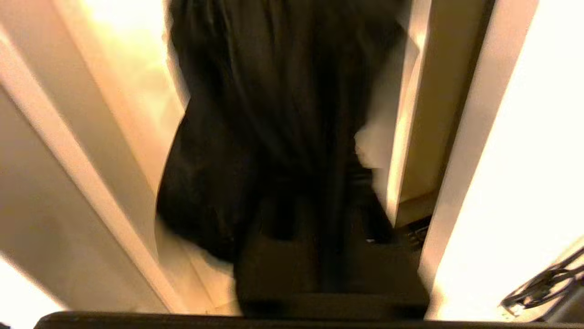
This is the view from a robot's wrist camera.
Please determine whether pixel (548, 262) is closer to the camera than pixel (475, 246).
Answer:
No.
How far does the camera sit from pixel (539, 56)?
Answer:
Close to 114 millimetres.
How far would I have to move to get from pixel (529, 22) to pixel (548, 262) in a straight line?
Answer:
It's about 301 millimetres.
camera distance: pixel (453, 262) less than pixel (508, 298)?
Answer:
Yes.
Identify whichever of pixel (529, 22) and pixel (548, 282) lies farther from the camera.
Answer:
Pixel (548, 282) is more distant.
